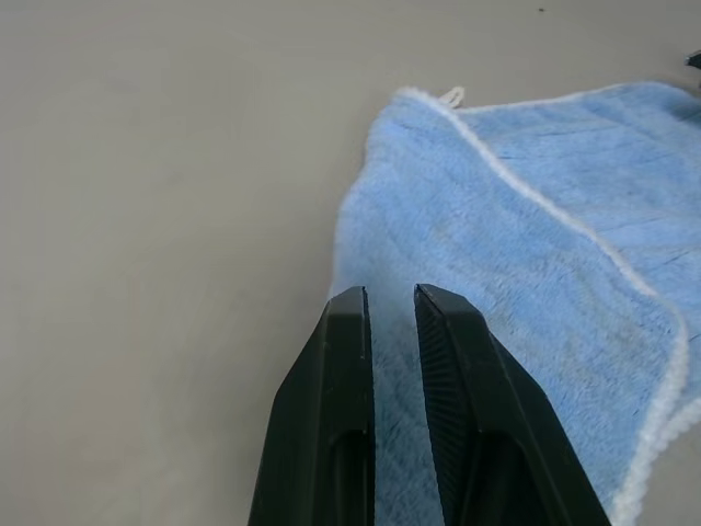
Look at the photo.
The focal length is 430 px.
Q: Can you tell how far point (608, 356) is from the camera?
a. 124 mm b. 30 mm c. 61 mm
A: a.
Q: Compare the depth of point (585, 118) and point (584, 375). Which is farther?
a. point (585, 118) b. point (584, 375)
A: a.
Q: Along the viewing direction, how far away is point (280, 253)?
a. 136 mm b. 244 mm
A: a.
